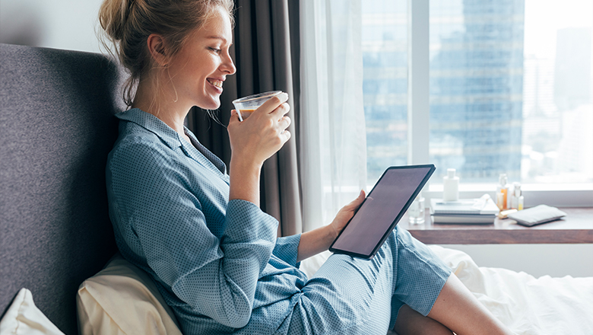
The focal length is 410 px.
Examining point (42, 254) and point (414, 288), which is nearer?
point (42, 254)

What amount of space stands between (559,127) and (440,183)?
0.67 meters

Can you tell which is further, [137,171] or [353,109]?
[353,109]

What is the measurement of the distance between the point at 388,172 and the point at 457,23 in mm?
1310

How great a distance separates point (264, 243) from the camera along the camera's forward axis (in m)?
0.84

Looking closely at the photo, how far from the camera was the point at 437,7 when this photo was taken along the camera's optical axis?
2.12 metres

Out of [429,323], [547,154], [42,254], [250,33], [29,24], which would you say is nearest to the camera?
[42,254]

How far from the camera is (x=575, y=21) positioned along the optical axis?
2096mm

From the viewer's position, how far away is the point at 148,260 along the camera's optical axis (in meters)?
0.79

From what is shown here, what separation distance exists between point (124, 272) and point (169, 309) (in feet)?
0.41

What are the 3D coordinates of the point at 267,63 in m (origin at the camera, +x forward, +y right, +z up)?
(1.87, -0.13, 0.47)

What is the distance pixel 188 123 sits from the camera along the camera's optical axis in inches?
77.5

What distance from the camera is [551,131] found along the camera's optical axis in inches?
86.2

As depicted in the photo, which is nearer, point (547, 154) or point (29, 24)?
point (29, 24)

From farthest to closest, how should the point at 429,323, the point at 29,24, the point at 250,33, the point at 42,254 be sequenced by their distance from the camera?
1. the point at 250,33
2. the point at 429,323
3. the point at 29,24
4. the point at 42,254

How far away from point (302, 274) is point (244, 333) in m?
0.31

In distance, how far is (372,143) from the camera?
2.16 metres

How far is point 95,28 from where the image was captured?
1267 millimetres

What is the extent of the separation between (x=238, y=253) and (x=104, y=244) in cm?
35

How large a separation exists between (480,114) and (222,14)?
1.61 meters

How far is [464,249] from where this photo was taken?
212 centimetres

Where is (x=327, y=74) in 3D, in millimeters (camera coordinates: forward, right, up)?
(1991, 148, 445)

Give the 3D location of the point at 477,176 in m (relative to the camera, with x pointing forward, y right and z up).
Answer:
(2.26, 0.99, -0.05)
